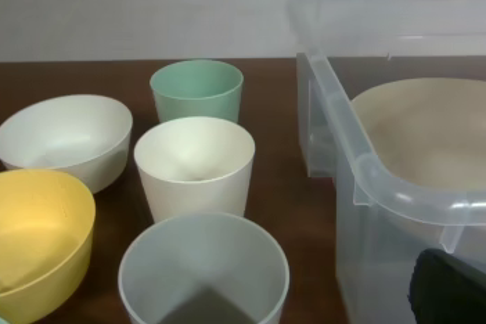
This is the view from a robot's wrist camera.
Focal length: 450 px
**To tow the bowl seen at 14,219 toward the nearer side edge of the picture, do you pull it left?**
yes

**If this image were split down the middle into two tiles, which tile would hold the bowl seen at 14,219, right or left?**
left

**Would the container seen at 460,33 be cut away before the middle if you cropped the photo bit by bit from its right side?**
yes

